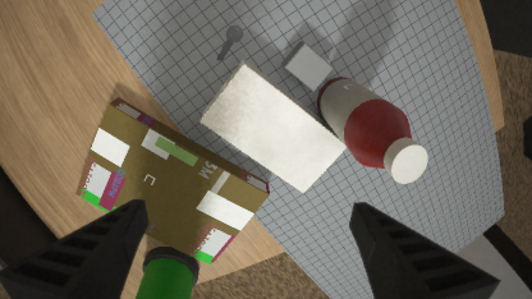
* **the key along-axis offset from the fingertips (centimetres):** 21.9
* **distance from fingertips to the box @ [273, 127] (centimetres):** 18.4
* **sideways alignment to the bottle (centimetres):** right: 9.2
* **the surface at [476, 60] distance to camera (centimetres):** 31.3
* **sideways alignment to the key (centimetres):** left: 2.1
